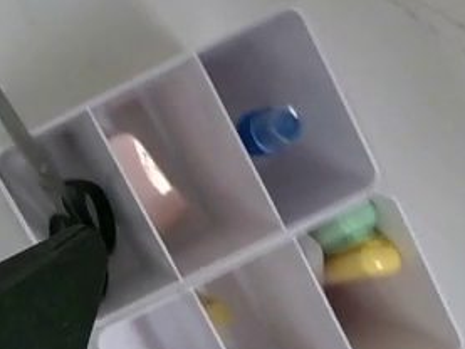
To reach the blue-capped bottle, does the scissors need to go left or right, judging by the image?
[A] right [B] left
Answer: [A]
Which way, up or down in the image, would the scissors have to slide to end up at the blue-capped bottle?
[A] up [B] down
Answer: [A]
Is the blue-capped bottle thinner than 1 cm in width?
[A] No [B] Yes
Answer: [A]
